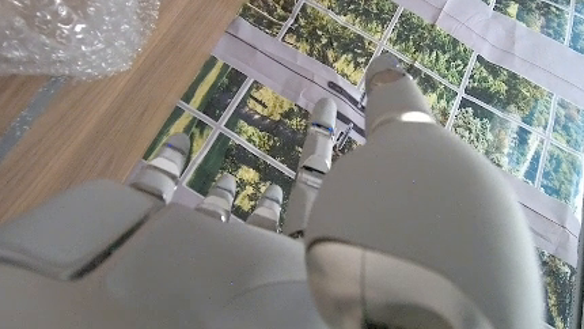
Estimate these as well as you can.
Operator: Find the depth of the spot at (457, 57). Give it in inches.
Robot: About 25.9 in
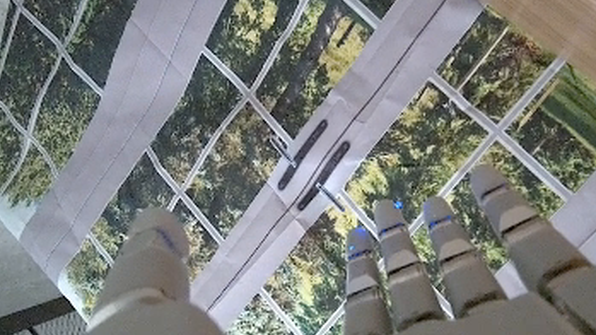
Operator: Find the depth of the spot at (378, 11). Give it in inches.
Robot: About 21.8 in
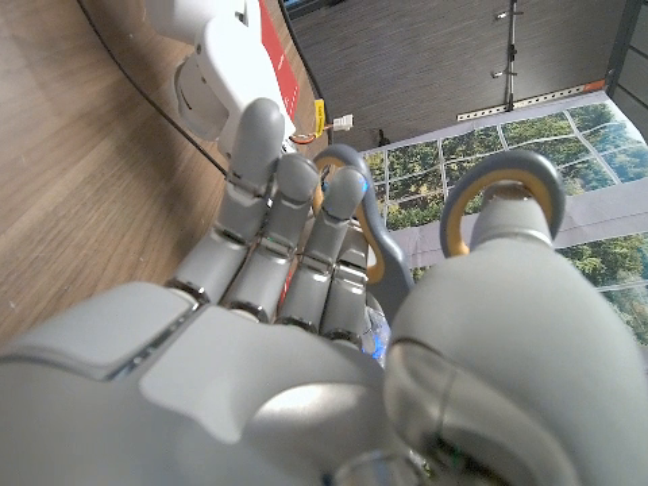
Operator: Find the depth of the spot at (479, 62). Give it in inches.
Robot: About 70.3 in
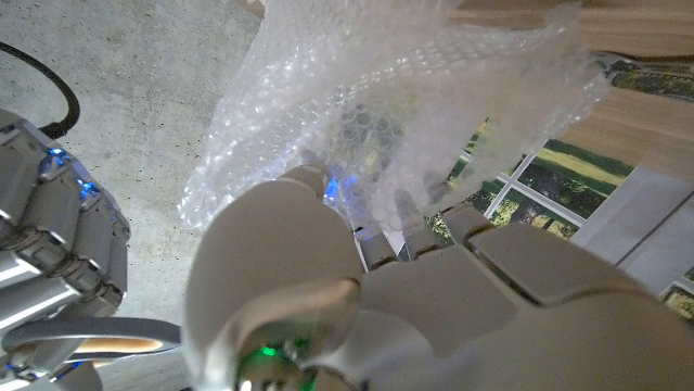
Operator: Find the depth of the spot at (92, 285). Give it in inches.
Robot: About 5.1 in
